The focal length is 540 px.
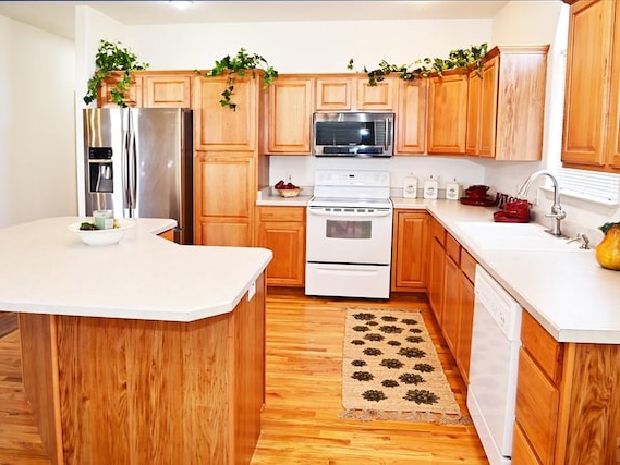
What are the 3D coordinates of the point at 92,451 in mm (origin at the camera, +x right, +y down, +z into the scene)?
(-809, 813, 2013)

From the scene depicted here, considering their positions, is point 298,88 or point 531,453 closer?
point 531,453

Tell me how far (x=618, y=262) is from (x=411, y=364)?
1.51m

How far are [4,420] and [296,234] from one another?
2.77 meters

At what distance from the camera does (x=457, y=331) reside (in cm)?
318

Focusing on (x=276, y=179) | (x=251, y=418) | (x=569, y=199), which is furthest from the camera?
(x=276, y=179)

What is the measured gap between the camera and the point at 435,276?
421 centimetres

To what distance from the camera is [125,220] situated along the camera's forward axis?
121 inches

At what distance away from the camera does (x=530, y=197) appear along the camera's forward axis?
3.83m

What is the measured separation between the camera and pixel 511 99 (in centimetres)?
365

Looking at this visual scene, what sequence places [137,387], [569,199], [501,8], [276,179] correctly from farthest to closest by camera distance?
[276,179] > [501,8] > [569,199] > [137,387]

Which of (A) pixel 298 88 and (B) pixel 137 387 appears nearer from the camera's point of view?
(B) pixel 137 387

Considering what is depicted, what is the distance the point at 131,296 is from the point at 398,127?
3.72m

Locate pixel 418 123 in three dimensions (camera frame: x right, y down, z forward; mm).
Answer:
(999, -999, 4968)

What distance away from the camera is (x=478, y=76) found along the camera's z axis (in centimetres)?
408

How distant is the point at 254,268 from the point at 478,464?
4.28ft

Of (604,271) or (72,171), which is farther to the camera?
(72,171)

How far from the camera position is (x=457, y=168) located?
5346mm

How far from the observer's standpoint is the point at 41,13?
202 inches

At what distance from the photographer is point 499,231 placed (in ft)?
11.1

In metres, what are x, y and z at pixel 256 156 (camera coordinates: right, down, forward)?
(-0.48, -0.68, 4.86)

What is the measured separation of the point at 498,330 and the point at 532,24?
2.69 m

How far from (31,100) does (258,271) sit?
4.68 metres
